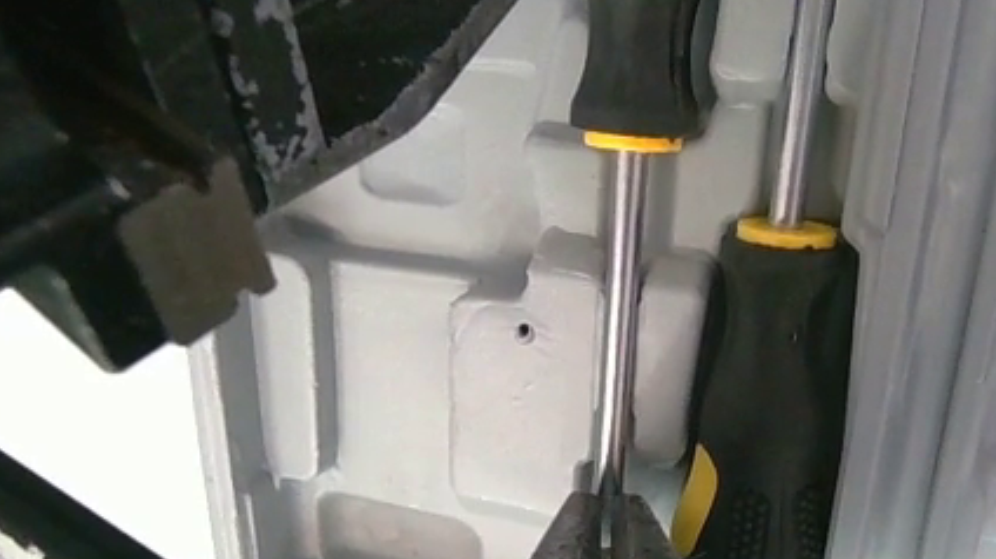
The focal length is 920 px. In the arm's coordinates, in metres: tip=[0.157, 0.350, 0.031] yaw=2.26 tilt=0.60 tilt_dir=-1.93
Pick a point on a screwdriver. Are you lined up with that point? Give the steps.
Screwdriver: at (776, 348)
Where the gripper would land if lowered vertically: (623, 475)
Gap right in the picture ≈ 0.026 m
Gap up in the picture ≈ 0.030 m
Picture right, in the arm's axes = (cos(yaw), sin(yaw)) = (cos(2.26), sin(2.26)) = (-0.636, 0.772)
Picture up, in the arm's axes = (-sin(yaw), cos(yaw)) = (-0.772, -0.636)
Move = gap right × picture right + gap up × picture up = 0.026 × (-0.636, 0.772) + 0.030 × (-0.772, -0.636) = (-0.040, 0.001) m
Goal = tip + move = (0.157, 0.350) + (-0.040, 0.001) = (0.117, 0.351) m
Distance to move = √((-0.040)² + 0.001²) = 0.040 m
Lined up (within 0.02 m)? 0.040 ≥ 0.02, so no
